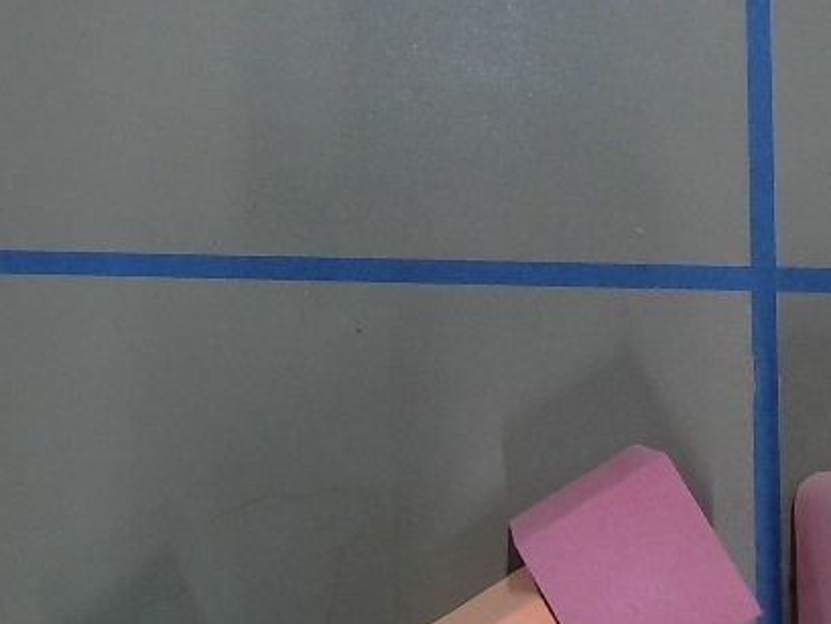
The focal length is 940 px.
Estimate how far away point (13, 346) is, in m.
0.399
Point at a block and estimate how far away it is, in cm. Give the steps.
Position in the image: (638, 580)
Endpoints: (557, 615), (708, 523)
Size in the image = sqrt((708 - 557)**2 + (615 - 523)**2) = 177 px
Real size ~ 6.0 cm
Distance = focal length * real size / size in the image = 940 * 6.0 / 177 = 31.9 cm
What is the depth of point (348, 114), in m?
0.406
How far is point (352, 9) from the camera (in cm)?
41.2
